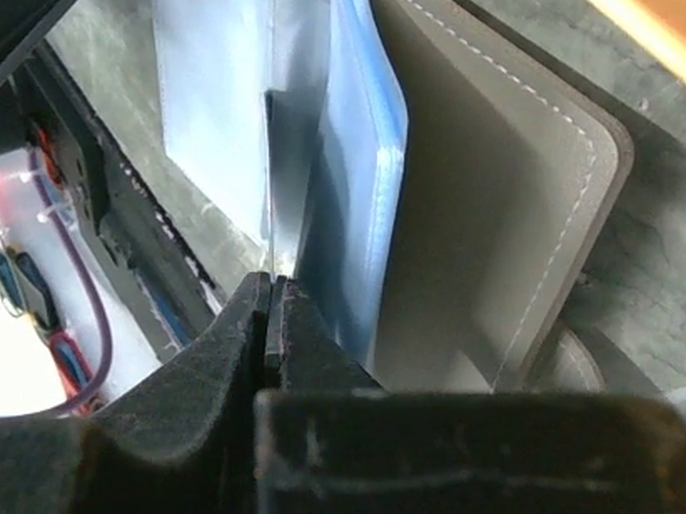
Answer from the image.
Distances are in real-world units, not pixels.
How far are point <47, 196> and point <519, 114> from each other? No need to be exact.
The distance is about 0.45 m.

Depth estimate for point <461, 64>, please. No need to be exact.
It's 0.12 m away.

Find out if point <519, 114> is farther than 0.06 m from the camera
(Y/N)
Y

